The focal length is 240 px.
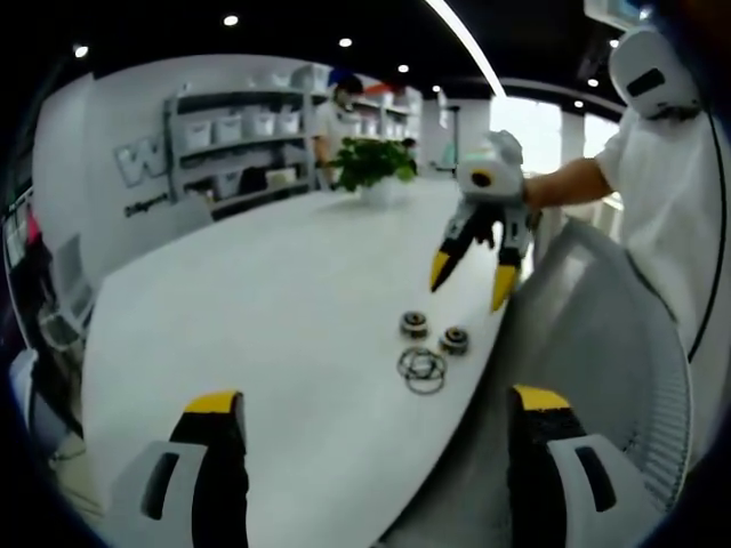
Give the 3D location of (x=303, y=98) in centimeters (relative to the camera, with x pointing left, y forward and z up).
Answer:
(73.9, 200.1, 194.4)

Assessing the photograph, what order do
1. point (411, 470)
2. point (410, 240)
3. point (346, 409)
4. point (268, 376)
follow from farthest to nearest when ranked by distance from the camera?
1. point (410, 240)
2. point (268, 376)
3. point (346, 409)
4. point (411, 470)

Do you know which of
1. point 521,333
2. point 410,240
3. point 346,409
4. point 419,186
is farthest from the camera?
point 419,186

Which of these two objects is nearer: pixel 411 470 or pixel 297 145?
pixel 411 470

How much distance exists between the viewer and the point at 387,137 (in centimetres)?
342.7

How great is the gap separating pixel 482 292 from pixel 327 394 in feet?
1.030

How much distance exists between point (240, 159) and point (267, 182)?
50.8 cm

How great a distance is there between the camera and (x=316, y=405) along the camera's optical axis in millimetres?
232

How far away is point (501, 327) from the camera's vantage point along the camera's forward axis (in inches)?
14.24

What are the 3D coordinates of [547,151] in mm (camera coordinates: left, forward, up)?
(-3398, 3306, 2496)

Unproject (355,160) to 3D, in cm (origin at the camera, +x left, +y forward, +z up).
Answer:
(6.3, 85.4, 45.9)

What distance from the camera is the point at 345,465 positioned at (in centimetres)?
17.3

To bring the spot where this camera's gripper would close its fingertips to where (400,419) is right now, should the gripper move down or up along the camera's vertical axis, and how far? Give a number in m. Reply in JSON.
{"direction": "down", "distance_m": 0.082}

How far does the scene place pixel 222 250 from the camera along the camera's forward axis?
64.7 centimetres

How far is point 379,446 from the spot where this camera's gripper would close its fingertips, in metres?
0.123

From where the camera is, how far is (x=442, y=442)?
0.619ft

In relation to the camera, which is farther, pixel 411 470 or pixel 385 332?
pixel 385 332

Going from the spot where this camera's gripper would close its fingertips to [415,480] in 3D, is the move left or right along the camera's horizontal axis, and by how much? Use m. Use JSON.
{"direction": "right", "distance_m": 0.034}

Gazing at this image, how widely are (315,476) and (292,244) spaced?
0.574m

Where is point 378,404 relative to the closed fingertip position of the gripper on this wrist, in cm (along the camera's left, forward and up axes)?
(-0.3, 11.8, -7.3)

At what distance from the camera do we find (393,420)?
215mm

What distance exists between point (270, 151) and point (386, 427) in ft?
10.098

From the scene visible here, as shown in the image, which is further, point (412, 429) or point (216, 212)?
point (216, 212)

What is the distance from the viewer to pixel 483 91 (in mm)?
3483

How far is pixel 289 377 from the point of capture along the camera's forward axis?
265 mm

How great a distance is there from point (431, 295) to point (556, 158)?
16.638 ft

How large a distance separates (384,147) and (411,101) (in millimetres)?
3891
